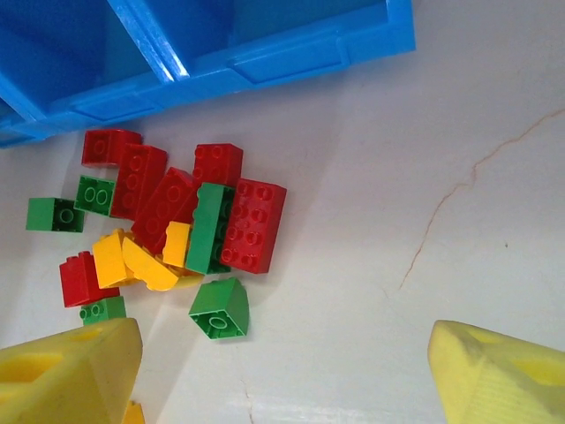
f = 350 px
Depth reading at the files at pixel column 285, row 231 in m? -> can't see any files
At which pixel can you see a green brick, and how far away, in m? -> column 221, row 307, 0.234 metres
